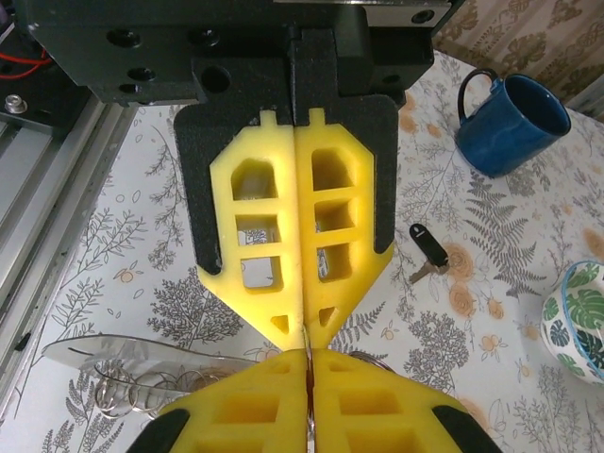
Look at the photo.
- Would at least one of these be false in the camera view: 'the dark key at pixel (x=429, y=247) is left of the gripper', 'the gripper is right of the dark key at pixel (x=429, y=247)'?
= yes
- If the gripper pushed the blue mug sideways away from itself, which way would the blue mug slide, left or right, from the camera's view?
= right
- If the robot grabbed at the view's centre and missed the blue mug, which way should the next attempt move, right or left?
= right
